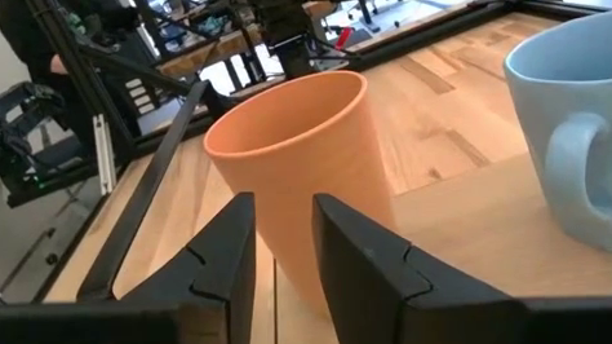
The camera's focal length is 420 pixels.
if the hand moves 0.11 m straight ahead, does it still fall short of the brown-orange cup at (x=302, y=166)
Answer yes or no.
no

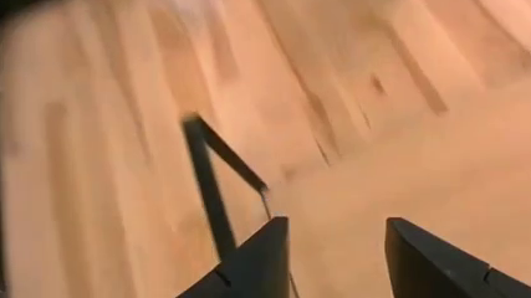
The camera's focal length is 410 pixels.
if the hand moves 0.5 m straight ahead, does it still fall short of the board at (x=510, y=167)
Answer yes or no.
no

